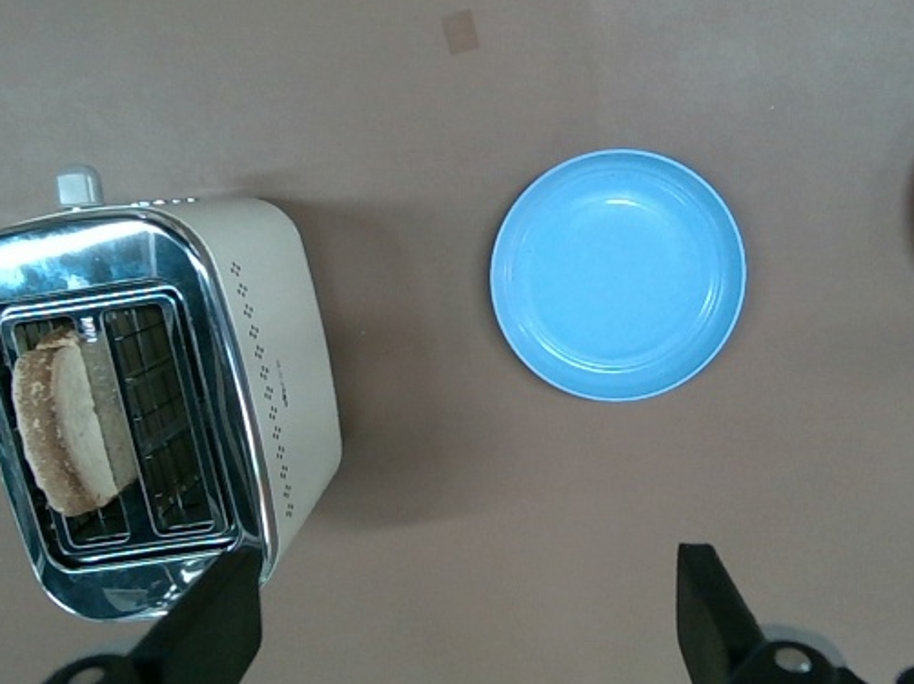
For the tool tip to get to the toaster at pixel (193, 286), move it 17.1 cm to the left, 4.6 cm up and 23.3 cm forward.
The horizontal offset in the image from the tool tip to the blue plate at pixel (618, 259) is 9.0 cm to the right.
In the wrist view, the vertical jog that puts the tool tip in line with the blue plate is 5.4 cm up.
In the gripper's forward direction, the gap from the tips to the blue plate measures 40.6 cm.
